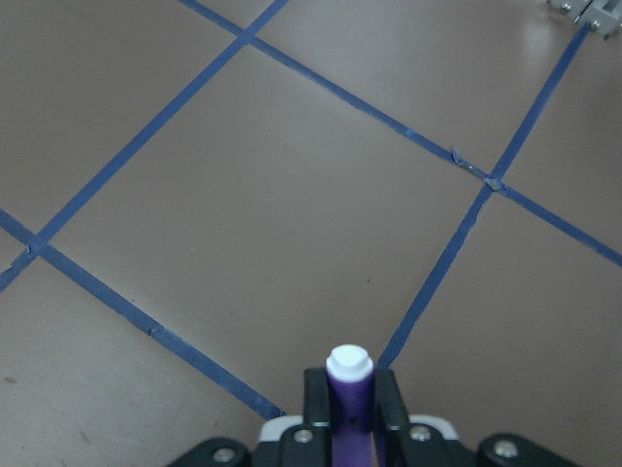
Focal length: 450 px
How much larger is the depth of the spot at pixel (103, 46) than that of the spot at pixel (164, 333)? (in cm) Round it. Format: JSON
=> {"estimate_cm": 8}
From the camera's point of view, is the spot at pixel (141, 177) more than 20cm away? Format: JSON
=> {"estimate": true}
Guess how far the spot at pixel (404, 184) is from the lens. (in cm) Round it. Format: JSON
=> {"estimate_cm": 36}
